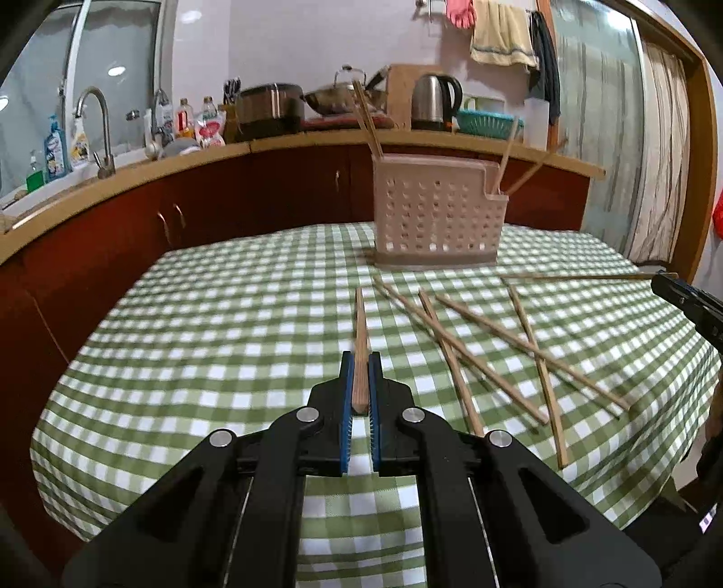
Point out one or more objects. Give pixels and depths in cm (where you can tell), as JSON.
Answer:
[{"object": "wooden chopstick", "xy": [360, 334]}, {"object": "perforated beige utensil caddy", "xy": [436, 217], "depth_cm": 33.6}, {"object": "green checked tablecloth", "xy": [217, 326], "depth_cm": 27.4}]

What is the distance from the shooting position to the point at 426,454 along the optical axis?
59 millimetres

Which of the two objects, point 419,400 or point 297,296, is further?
point 297,296

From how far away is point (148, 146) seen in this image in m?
0.792

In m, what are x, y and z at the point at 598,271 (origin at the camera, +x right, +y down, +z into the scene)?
(0.437, -0.038, 0.375)

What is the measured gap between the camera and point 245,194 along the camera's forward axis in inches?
33.39

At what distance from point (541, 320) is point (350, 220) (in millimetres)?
691

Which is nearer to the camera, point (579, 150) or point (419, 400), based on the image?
point (419, 400)

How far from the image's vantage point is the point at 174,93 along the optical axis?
2.838 feet

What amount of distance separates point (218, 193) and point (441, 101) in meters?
0.787

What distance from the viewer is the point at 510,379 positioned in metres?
0.205

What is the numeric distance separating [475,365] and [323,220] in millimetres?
769

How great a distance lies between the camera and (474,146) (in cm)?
63.2

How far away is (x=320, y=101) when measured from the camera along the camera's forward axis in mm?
840

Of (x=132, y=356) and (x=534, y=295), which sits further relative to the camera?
(x=534, y=295)

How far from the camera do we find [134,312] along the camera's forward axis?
0.963 ft

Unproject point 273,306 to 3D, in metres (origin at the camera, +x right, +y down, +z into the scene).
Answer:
(-0.101, 0.016, 0.306)

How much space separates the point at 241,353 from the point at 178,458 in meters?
0.119
